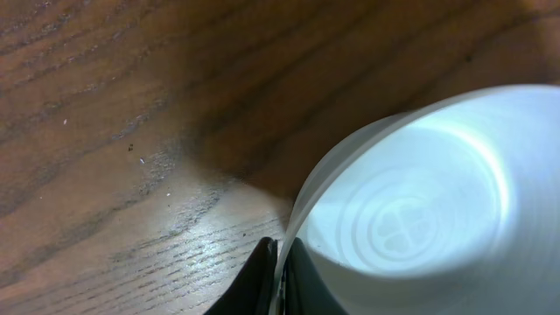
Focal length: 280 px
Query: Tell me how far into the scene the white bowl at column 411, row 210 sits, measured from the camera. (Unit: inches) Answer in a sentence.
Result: It's 4.7 in away.
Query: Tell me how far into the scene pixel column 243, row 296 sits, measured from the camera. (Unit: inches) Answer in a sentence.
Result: It's 2.3 in away.
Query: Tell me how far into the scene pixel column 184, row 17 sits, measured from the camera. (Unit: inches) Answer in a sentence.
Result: It's 3.9 in away.
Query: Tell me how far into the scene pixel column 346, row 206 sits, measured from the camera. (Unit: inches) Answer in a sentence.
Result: It's 4.6 in away.
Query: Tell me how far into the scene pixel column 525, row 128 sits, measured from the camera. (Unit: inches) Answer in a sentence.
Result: It's 4.3 in away.
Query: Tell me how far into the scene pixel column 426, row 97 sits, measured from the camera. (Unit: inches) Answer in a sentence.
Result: It's 4.3 in away.
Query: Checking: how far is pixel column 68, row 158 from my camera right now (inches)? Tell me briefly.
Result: 4.2 in.
